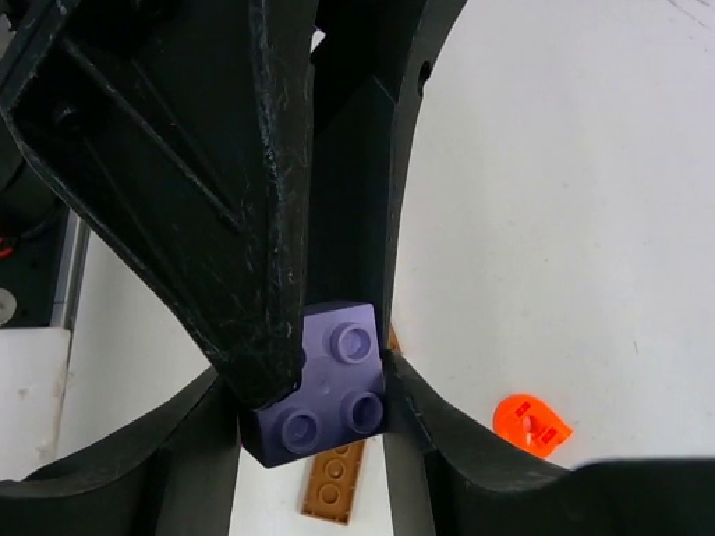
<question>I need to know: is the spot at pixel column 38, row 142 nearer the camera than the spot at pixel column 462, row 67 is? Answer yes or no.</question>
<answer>yes</answer>
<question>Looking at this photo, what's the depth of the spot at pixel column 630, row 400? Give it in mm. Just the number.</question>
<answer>408</answer>
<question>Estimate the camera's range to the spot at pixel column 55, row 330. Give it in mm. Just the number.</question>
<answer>389</answer>
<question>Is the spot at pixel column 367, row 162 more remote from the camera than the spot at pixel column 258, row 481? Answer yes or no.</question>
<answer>no</answer>
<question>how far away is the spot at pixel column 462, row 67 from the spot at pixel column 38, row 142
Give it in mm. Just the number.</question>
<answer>492</answer>
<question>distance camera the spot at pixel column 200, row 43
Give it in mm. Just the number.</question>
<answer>106</answer>
